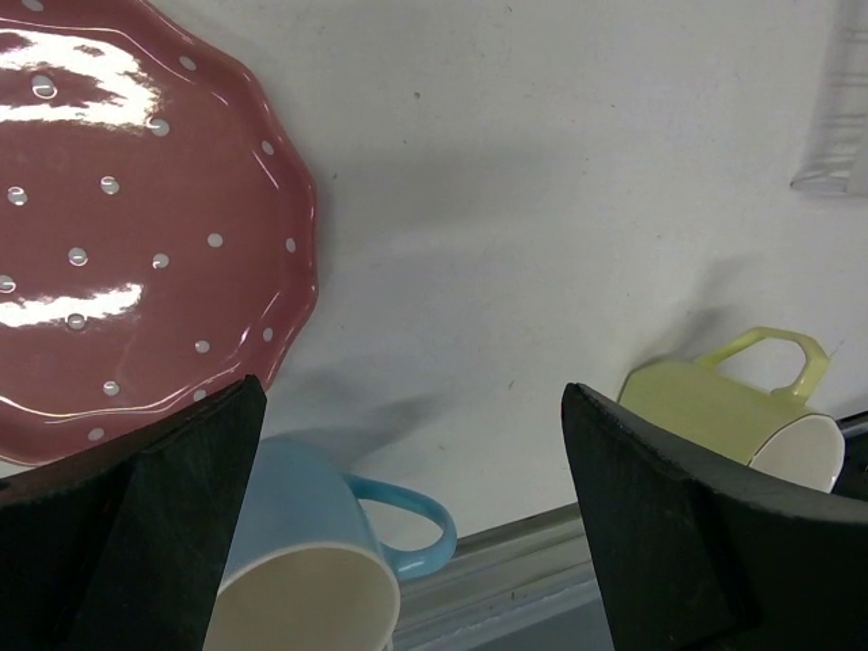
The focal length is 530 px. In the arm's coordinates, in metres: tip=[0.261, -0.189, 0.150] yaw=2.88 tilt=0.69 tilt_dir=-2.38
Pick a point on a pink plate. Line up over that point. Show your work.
Pink plate: at (124, 231)
Spot straight below the gripper: (324, 296)
Error right in the image ≈ -0.081 m
Error up in the image ≈ 0.033 m
Image right, in the arm's axes = (cos(yaw), sin(yaw)) = (cos(2.88), sin(2.88)) = (-0.966, 0.259)
Image up, in the arm's axes = (-sin(yaw), cos(yaw)) = (-0.259, -0.966)
Move = error right * image right + error up * image up = -0.081 * (-0.966, 0.259) + 0.033 * (-0.259, -0.966) = (0.070, -0.053) m
Goal = tip + move = (0.261, -0.189) + (0.070, -0.053) = (0.331, -0.242) m
Length of the move = sqrt(0.070^2 + (-0.053)^2) = 0.088 m
Lined up before the move (within 0.02 m)? 0.088 >= 0.02, so no
